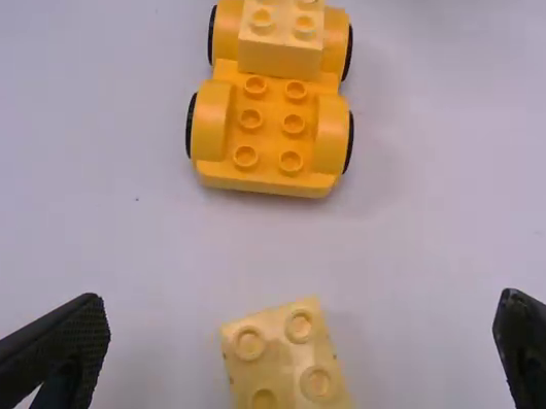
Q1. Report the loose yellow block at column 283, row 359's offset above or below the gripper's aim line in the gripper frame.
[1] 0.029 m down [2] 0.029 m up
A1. [1]

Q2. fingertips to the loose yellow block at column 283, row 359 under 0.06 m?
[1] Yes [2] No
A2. [1]

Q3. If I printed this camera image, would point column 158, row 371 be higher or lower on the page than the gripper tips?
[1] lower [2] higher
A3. [1]

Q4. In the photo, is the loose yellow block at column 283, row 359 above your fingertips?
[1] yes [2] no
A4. [2]

